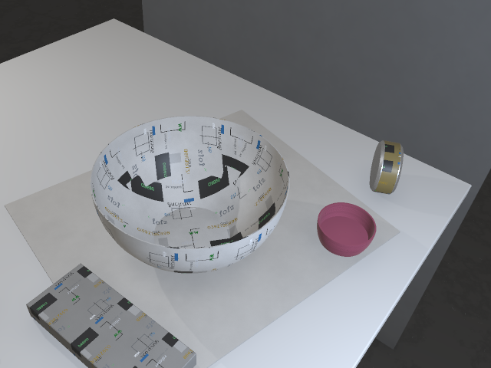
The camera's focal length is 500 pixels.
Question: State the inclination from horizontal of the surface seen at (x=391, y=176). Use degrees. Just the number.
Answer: 70

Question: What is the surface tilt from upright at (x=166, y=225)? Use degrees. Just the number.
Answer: 90

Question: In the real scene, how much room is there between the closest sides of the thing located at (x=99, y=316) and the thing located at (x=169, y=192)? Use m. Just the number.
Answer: 0.047

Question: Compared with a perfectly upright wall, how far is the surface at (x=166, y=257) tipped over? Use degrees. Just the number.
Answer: 7

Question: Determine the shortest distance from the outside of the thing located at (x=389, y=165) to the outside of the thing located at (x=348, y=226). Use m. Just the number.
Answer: 0.060

